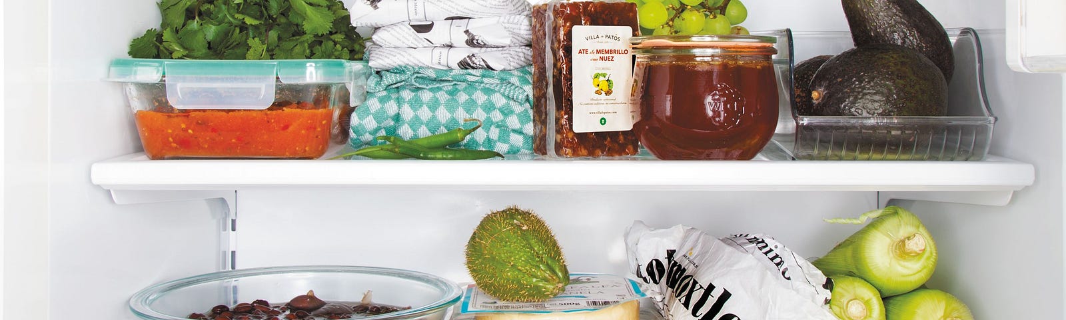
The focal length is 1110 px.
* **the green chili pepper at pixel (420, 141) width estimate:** 1.4 cm
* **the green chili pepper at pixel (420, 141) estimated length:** 11.4 cm
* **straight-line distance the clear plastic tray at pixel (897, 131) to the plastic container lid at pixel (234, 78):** 46.5 cm
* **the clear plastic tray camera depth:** 76.3 cm
